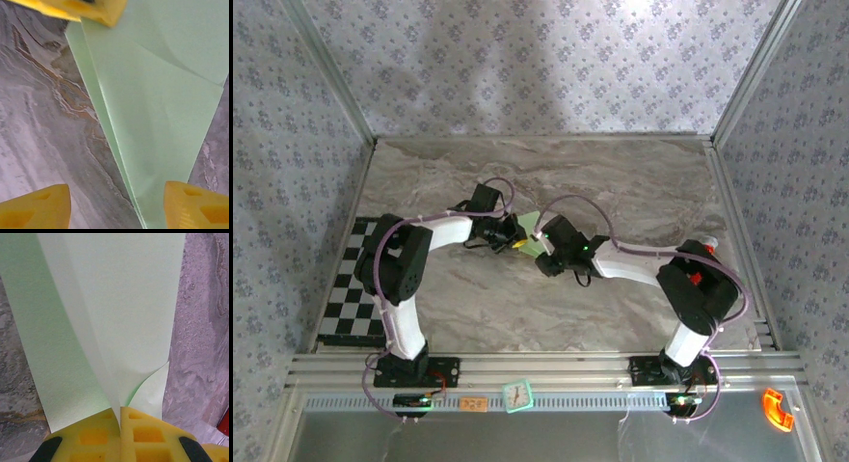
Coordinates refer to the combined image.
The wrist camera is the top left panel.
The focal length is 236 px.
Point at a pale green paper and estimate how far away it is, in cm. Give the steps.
Location: (162, 80)
Endpoints: (73, 54), (217, 107)
Size in the image = √((217 - 73)² + (107 - 54)²) = 153 px
True size ≈ 8.8 cm
Distance = focal length × true size / size in the image = 236 × 8.8 / 153 = 13.6 cm
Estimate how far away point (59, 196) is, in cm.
7.9
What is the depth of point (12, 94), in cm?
13.4
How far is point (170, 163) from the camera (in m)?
0.128
